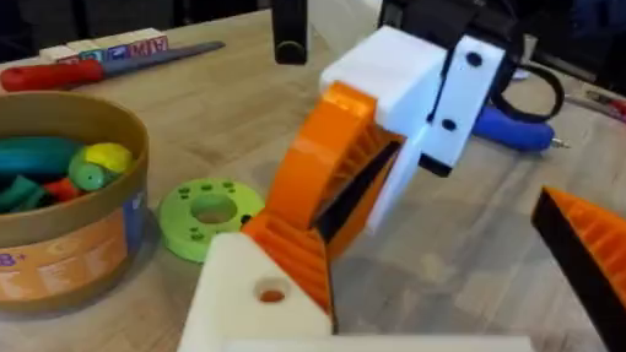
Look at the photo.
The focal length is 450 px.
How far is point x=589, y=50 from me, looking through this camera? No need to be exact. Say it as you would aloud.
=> One thousand four hundred eighty millimetres.
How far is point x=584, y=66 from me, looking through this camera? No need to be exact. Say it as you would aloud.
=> One thousand five hundred four millimetres.
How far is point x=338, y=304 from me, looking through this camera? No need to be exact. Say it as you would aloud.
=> Three hundred forty millimetres.
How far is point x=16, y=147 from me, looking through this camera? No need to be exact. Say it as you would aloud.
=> Three hundred fifteen millimetres.
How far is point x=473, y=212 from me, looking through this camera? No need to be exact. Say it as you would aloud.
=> Four hundred fifty-seven millimetres.
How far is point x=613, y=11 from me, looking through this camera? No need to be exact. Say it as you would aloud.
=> Two hundred fifty-two millimetres.
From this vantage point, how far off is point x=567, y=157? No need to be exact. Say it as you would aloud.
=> Five hundred eighty-four millimetres.
